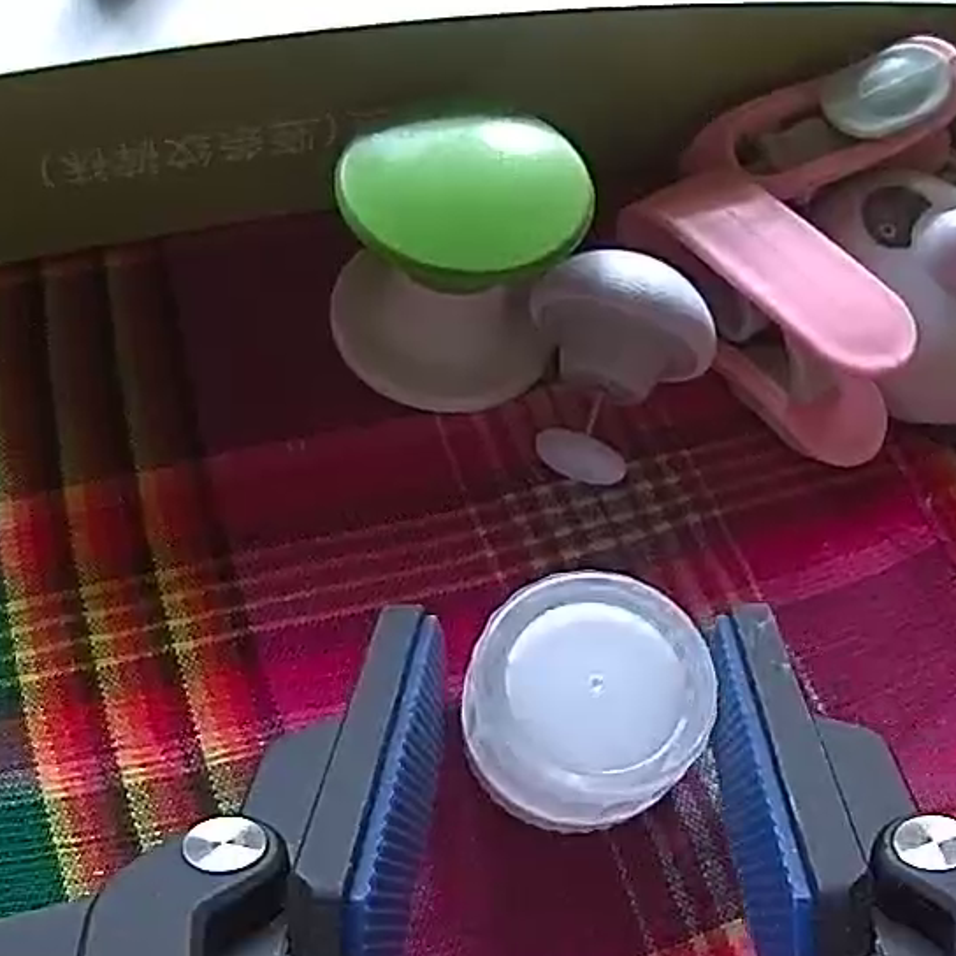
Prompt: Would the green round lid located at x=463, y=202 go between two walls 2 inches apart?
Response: Yes.

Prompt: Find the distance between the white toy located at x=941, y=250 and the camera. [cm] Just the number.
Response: 15.7

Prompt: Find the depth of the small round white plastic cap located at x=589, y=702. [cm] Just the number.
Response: 11.2

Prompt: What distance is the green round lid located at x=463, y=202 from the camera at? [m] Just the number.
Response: 0.133

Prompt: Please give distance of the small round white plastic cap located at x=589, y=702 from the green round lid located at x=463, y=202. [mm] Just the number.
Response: 62

